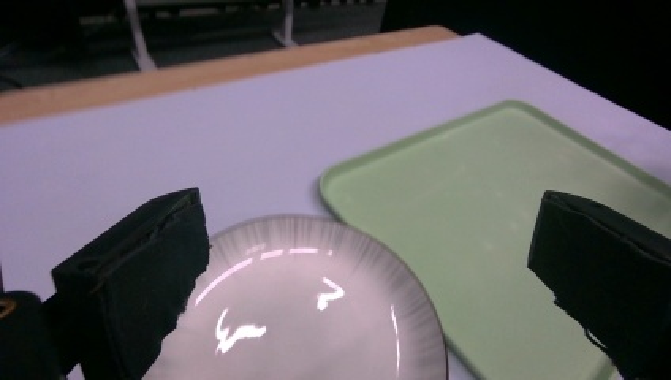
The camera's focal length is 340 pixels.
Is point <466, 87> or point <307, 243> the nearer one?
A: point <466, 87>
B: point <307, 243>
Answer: B
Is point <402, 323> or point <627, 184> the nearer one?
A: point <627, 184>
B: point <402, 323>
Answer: B
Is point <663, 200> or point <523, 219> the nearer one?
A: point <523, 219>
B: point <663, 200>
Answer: A
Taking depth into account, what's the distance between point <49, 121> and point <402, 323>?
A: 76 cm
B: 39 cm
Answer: B
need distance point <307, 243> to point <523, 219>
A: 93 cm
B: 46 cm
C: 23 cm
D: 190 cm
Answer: C
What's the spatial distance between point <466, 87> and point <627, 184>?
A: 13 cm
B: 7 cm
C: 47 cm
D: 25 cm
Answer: D
